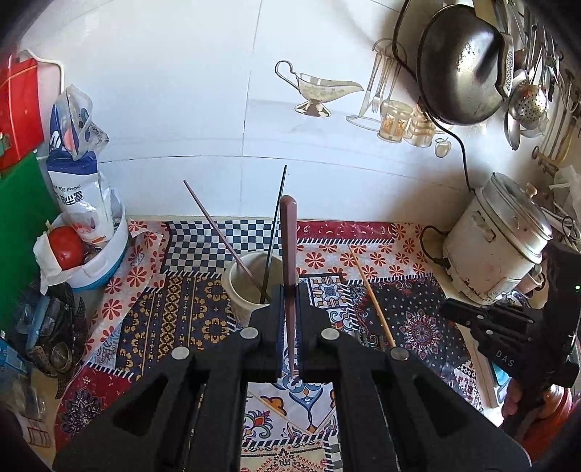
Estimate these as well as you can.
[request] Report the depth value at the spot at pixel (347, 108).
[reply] 11.6 in
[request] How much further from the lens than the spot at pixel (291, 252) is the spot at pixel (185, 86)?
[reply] 4.9 in
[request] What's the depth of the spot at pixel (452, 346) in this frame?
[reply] 12.6 in
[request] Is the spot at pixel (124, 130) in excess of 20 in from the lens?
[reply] no
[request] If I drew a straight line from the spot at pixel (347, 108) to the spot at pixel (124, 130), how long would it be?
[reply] 14.0 in
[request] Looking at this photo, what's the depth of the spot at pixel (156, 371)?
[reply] 2.0 in
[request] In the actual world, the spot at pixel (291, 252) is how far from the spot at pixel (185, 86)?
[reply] 11.4 in
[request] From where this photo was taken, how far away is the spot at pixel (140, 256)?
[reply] 13.0 in
